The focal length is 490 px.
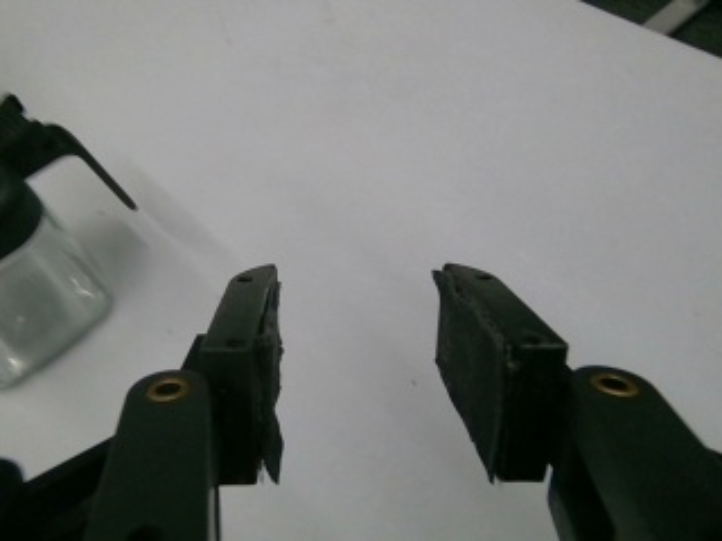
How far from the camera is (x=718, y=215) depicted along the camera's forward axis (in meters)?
0.265

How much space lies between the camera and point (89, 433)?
0.658 feet

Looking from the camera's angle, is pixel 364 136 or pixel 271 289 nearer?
pixel 271 289

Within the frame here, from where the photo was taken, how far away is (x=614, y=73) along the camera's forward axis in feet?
1.034

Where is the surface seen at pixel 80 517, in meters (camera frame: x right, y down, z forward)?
(-0.035, 0.031, 0.059)

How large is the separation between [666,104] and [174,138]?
29.1 cm

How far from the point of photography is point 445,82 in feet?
1.016

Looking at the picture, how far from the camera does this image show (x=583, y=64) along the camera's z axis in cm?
31.9

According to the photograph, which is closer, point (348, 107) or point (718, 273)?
point (718, 273)

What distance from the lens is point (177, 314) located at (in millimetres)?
230

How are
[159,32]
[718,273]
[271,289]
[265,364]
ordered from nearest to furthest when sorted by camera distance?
[265,364]
[271,289]
[718,273]
[159,32]

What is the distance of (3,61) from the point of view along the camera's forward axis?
0.319 m

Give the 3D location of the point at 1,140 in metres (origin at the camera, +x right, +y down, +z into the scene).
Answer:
(-0.132, -0.048, 0.168)

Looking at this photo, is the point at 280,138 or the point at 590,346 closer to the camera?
the point at 590,346

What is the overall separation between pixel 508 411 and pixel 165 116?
28.6cm

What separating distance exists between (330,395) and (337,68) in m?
0.211

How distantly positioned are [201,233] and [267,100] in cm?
10.2

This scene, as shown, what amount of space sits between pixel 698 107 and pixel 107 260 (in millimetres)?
344

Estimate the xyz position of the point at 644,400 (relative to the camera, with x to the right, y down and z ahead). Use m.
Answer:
(0.037, 0.017, 0.068)

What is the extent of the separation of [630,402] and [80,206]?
0.278 metres

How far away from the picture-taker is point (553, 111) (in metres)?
0.298

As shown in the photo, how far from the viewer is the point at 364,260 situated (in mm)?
247

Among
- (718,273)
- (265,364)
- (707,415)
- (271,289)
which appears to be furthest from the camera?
(718,273)
